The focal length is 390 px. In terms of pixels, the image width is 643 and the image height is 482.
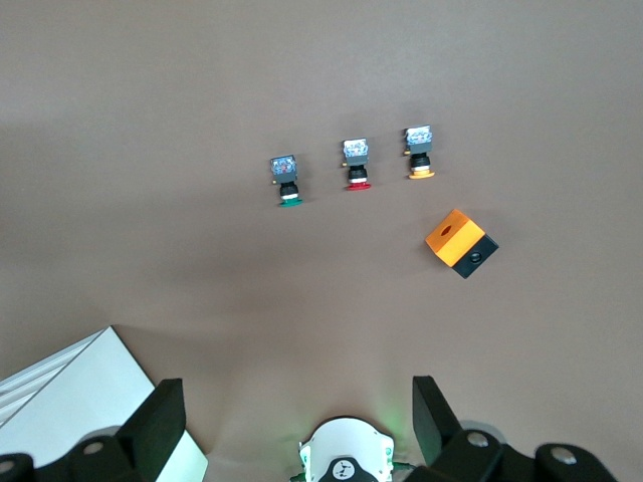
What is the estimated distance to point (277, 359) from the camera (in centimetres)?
73.2

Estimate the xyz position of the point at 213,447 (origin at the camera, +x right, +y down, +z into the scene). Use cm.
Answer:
(-22.9, 42.6, 80.1)

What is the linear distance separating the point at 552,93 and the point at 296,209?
426 millimetres

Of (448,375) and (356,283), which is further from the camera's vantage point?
(448,375)

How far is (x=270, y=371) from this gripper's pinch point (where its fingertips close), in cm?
61.2

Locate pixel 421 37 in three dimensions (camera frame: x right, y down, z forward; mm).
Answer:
(141, -296, 557)

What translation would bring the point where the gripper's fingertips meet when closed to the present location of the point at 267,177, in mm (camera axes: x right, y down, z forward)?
(-80, -165, 463)

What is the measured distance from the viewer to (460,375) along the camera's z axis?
734mm

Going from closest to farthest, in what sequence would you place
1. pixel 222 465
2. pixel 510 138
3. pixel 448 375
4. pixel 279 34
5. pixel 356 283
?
pixel 279 34 → pixel 510 138 → pixel 356 283 → pixel 448 375 → pixel 222 465

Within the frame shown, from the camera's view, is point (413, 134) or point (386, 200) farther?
point (386, 200)

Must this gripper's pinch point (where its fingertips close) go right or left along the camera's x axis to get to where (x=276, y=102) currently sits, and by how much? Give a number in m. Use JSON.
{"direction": "left", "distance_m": 0.061}

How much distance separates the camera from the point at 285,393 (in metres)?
0.755

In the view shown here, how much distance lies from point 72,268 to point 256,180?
369 mm

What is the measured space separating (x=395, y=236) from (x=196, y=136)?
1.177 feet

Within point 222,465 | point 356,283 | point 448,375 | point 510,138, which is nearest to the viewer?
point 510,138

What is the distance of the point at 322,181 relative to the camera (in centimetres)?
62.6

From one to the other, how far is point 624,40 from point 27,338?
1109 millimetres

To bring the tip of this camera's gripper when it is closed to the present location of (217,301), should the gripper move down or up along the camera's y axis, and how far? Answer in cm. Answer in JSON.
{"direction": "down", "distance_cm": 4.6}

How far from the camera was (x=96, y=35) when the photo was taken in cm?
56.5

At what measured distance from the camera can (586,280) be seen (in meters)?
0.669

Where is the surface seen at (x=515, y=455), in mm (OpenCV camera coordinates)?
(53, 59, 106)

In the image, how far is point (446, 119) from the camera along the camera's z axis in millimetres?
592

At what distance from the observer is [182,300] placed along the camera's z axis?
2.286 ft

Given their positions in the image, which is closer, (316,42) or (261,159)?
(316,42)

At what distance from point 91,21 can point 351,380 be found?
0.726m

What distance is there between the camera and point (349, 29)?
55.6 centimetres

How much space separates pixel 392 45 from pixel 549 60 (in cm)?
23.1
